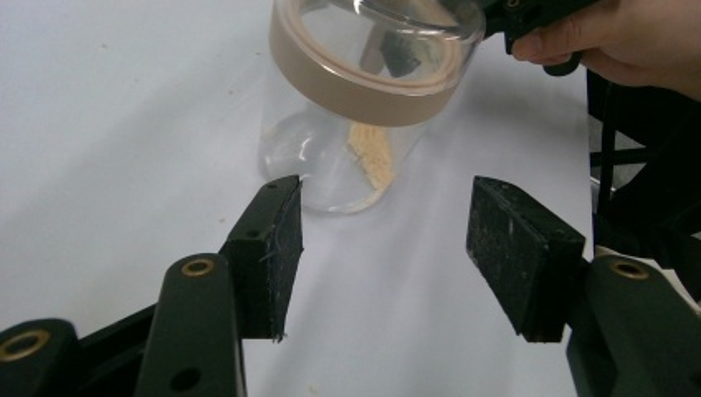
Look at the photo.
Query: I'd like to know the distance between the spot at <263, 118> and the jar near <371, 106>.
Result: 11.1 cm
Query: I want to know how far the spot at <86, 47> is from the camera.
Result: 20.9 cm
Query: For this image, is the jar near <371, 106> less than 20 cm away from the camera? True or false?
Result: true
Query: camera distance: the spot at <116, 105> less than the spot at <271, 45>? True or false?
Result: false
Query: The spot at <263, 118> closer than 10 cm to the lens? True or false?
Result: false
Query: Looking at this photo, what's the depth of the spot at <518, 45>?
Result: 19.9 cm
